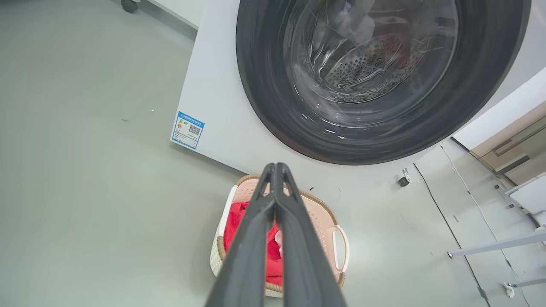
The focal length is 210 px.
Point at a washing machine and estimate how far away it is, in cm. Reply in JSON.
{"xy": [334, 83], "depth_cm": 45.0}
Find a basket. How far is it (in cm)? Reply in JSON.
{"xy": [323, 218], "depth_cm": 54.8}
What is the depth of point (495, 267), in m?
1.217
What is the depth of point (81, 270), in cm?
34.9
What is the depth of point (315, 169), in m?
0.577
